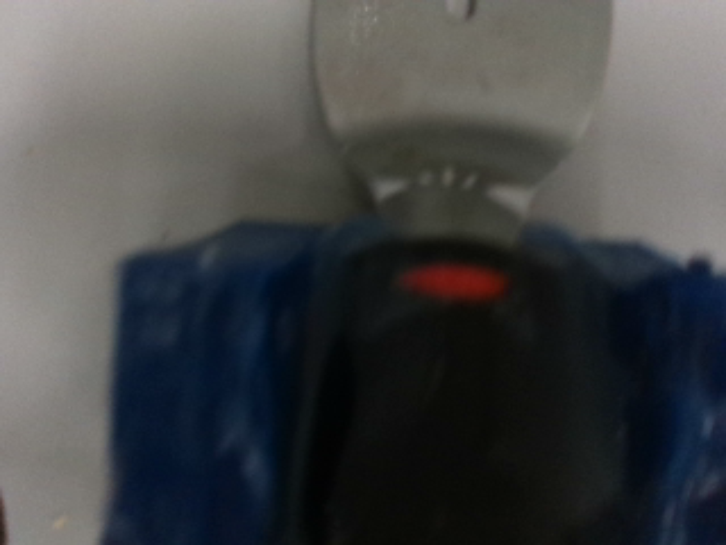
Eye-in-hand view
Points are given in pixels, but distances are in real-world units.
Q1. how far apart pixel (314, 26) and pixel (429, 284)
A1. Roughly 5.4cm in a straight line.

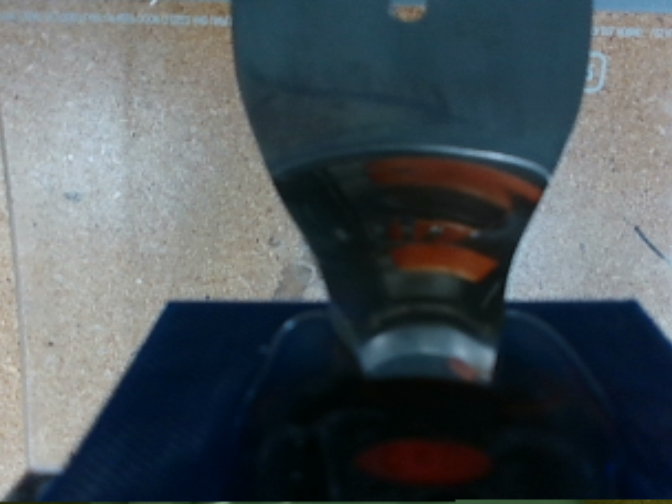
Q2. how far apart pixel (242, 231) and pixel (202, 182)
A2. Roughly 2.4cm in a straight line.

